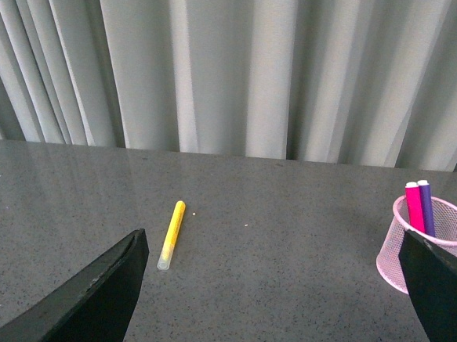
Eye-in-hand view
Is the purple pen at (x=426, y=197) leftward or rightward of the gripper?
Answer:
Right
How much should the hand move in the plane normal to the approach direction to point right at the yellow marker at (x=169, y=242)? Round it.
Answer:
11cm to the left; 22cm down
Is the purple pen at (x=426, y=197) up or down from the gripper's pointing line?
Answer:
Down
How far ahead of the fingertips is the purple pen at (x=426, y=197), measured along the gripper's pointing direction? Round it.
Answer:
22cm
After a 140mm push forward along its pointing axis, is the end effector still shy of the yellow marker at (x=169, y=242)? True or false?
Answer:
True
